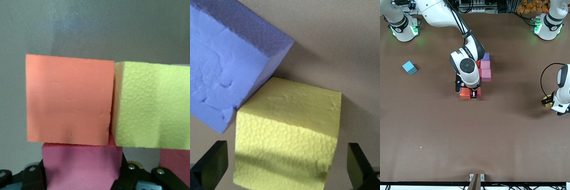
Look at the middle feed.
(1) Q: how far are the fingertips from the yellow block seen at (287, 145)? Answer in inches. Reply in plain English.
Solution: The gap from the gripper tips to the yellow block seen at (287, 145) is around 2.1 in.
